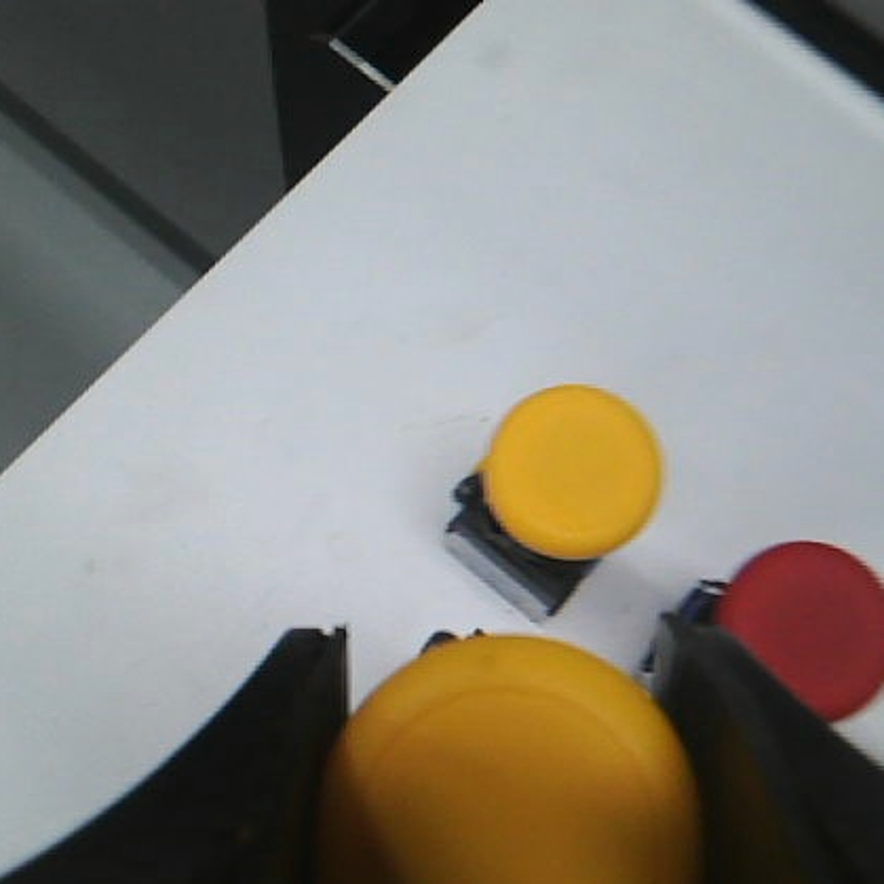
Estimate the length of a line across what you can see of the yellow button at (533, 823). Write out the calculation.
Physical span ≈ 3.7 cm
Edges: (321, 823), (699, 823)
Span in the image = 699 - 321 = 378 px
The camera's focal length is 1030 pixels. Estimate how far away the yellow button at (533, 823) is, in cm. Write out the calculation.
Depth = focal length · physical span / span in the image = 1030 · 3.7 / 378 = 10.1 cm
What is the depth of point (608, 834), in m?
0.10
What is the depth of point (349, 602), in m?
0.28
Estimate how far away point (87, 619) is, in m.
0.27
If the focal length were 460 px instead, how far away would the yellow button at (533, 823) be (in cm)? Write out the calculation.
Depth = focal length · physical span / span in the image = 460 · 3.7 / 378 = 4.5 cm
